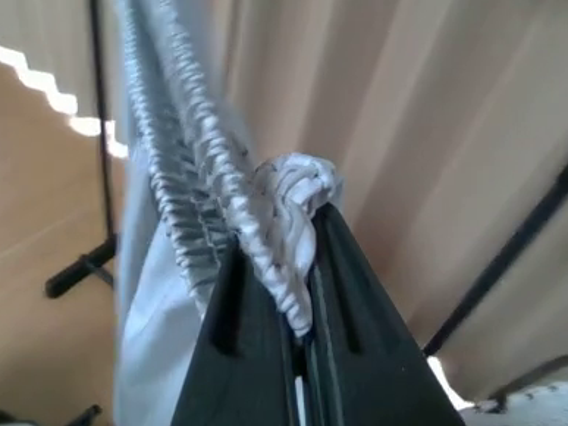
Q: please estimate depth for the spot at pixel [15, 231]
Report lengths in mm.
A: 1137 mm
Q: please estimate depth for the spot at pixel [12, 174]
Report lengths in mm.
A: 1263 mm
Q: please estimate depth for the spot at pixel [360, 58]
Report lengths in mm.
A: 824 mm
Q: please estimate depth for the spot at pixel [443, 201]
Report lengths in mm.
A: 906 mm
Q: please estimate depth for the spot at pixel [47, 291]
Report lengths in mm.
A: 1039 mm
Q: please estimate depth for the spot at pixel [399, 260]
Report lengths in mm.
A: 1053 mm
